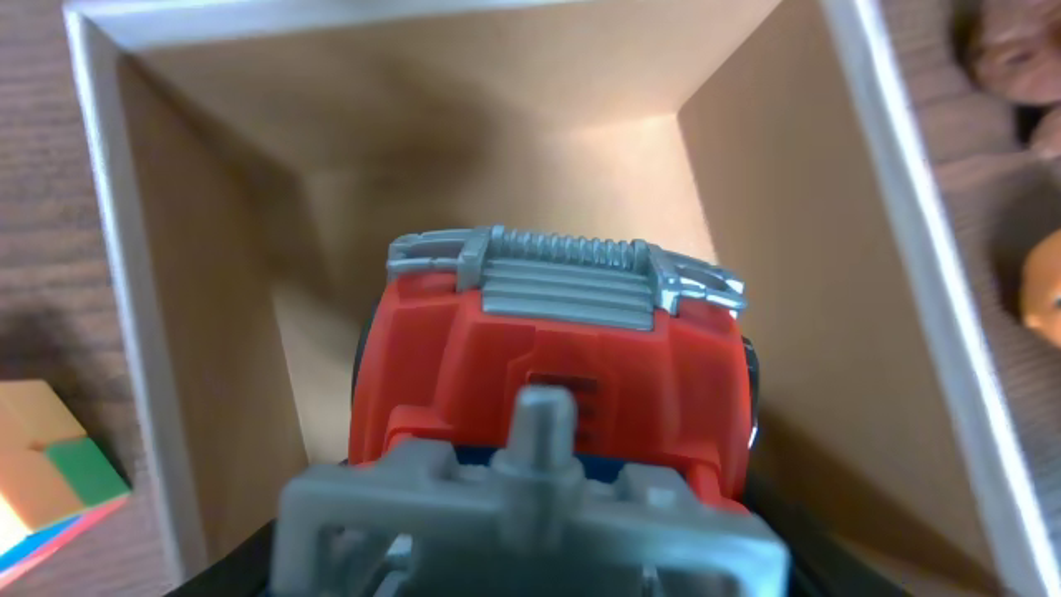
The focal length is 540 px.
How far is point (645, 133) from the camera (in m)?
0.232
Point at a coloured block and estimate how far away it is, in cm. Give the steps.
Position in the image: (75, 455)
Edges: (64, 441), (109, 500)
Span in pixels = √((109 - 64)² + (500 - 441)²) = 74 px
Physical span ≈ 2.4 cm
Distance from the camera = focal length · physical span / span in pixels = 540 · 2.4 / 74 = 17.5 cm
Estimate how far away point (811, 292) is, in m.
0.173
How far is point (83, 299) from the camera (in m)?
0.187
